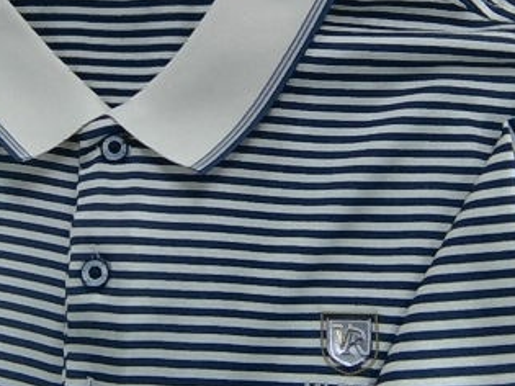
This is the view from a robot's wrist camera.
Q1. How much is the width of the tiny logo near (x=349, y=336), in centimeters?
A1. 1.8 cm

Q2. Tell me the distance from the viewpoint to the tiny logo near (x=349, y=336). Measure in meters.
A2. 0.272 m

